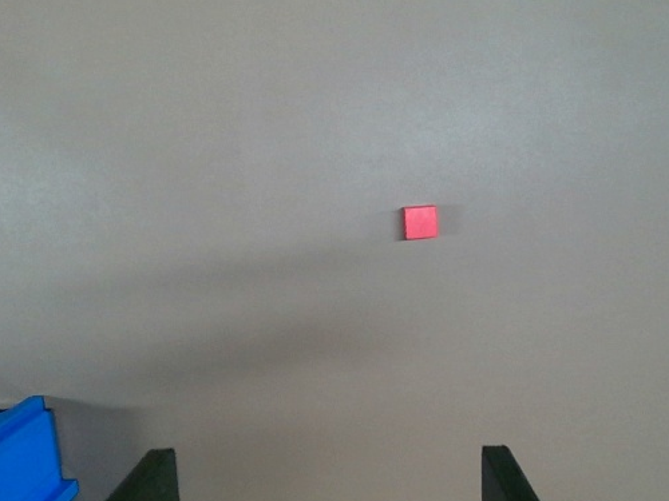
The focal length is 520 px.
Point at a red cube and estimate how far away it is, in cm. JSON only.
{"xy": [419, 218], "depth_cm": 59.4}
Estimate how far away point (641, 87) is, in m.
0.585
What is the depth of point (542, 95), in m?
0.588
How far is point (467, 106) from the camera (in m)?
0.591
